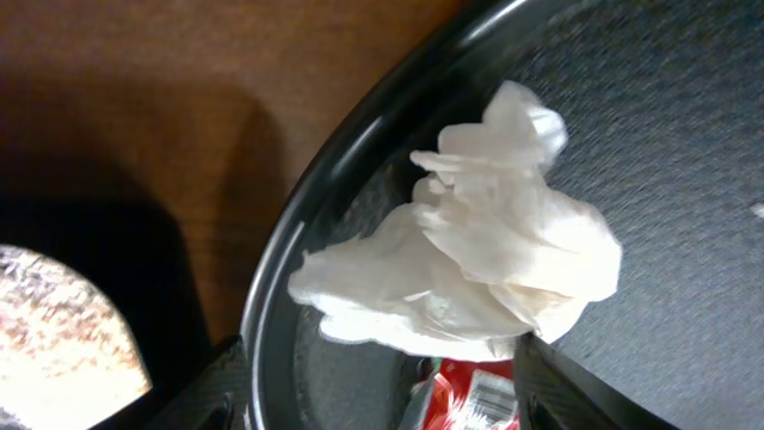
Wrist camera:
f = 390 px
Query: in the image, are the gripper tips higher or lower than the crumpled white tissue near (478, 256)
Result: lower
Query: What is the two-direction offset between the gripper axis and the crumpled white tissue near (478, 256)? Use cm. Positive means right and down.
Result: 2, -2
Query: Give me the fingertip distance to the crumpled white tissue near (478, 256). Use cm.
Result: 3
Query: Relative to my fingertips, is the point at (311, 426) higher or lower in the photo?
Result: lower
